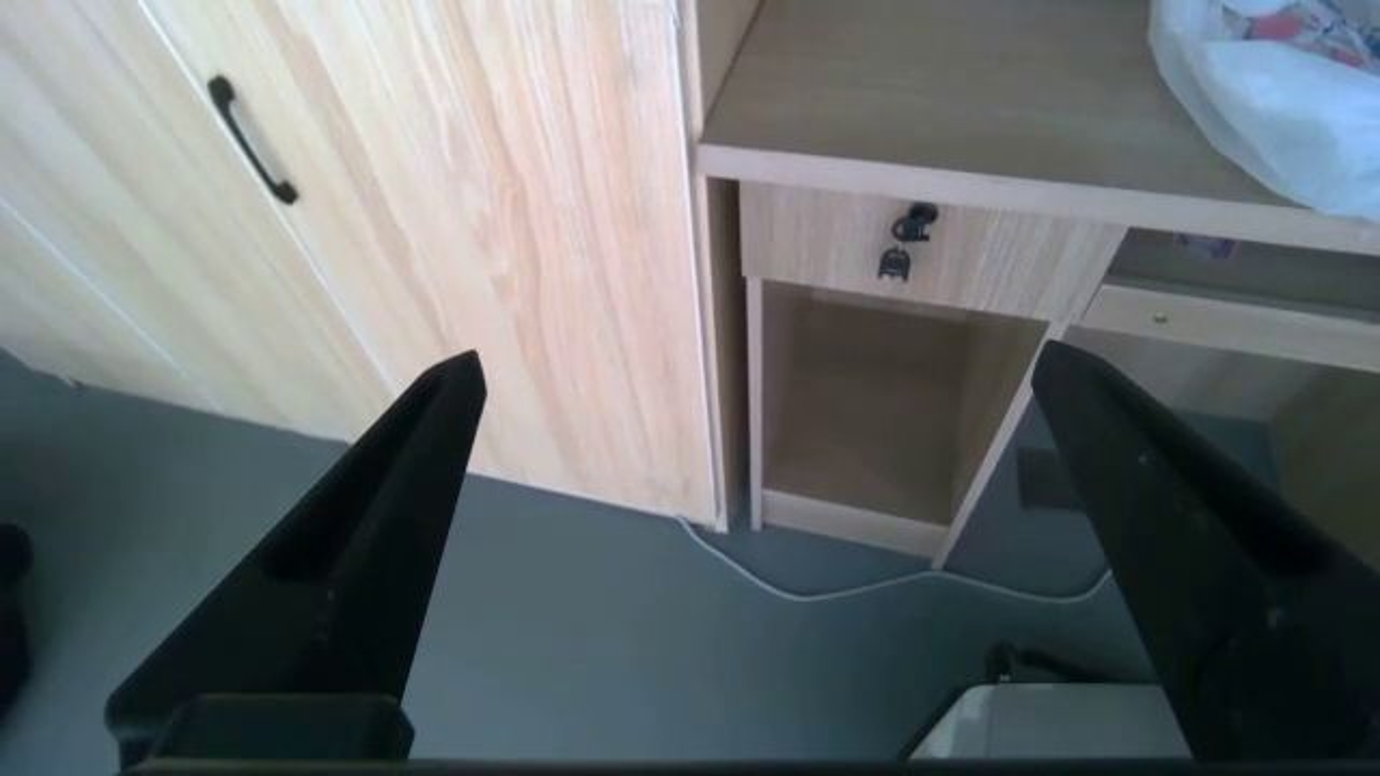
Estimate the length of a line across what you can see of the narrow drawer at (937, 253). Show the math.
Physical size ≈ 29.5 cm
Edges: (743, 228), (1100, 275)
Apparent size = √((1100 - 743)² + (275 - 228)²) = 360 px
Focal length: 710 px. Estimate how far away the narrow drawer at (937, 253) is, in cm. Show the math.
Depth = focal length × physical size / apparent size = 710 × 29.5 / 360 = 58.2 cm
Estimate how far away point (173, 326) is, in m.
0.949
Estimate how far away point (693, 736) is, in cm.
92.5
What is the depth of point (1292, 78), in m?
0.461
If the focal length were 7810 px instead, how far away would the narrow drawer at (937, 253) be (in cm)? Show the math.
Depth = focal length × physical size / apparent size = 7810 × 29.5 / 360 = 640.0 cm
